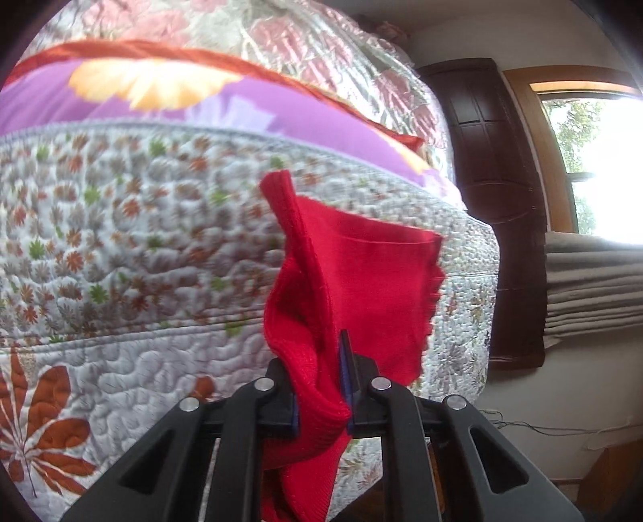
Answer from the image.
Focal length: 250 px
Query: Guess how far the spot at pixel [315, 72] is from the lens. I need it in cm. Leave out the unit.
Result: 54.9
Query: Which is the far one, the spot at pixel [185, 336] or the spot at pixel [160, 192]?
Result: spot at pixel [185, 336]
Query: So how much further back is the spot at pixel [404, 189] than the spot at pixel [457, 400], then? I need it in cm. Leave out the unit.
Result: 25.2
